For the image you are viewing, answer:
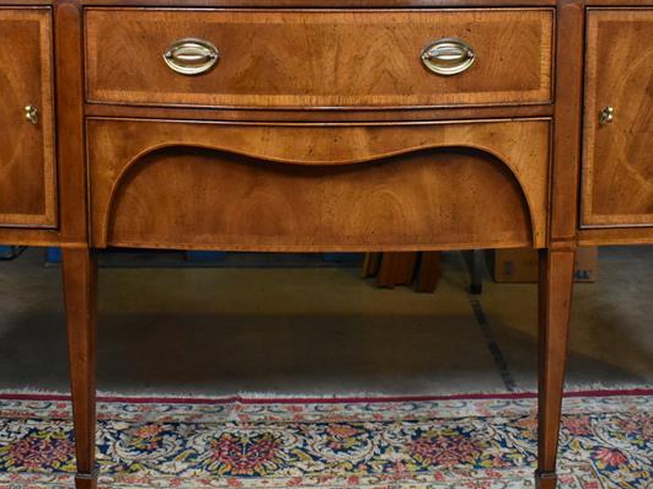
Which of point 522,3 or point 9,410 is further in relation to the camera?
point 9,410

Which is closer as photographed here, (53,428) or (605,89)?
(605,89)

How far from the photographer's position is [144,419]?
2479mm

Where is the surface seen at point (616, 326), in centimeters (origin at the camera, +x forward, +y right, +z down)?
(314, 75, 21)

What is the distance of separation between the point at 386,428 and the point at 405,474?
0.71ft

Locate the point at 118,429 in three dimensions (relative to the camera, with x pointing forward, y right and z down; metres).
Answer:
(2.43, -0.42, 0.37)

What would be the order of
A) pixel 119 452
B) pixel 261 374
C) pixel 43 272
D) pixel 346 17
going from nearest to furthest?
pixel 346 17 < pixel 119 452 < pixel 261 374 < pixel 43 272

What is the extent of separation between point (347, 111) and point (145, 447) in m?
0.84

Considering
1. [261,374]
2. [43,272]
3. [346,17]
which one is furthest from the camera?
[43,272]

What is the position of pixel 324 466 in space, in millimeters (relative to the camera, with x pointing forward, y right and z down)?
(2262, -5, 414)

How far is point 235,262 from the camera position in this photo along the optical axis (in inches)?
153

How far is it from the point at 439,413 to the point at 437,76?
870 mm

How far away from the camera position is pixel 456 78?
1.91 m

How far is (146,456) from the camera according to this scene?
7.56 feet

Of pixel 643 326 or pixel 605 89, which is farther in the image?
pixel 643 326

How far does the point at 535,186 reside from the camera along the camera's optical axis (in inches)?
77.6

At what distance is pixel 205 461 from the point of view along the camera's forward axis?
2285 mm

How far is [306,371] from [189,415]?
377 mm

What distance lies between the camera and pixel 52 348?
2953 millimetres

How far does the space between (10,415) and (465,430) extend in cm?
93

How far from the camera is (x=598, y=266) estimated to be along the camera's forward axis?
3.71 meters

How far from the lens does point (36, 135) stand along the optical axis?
1.95 metres

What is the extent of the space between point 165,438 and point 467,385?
0.71 metres
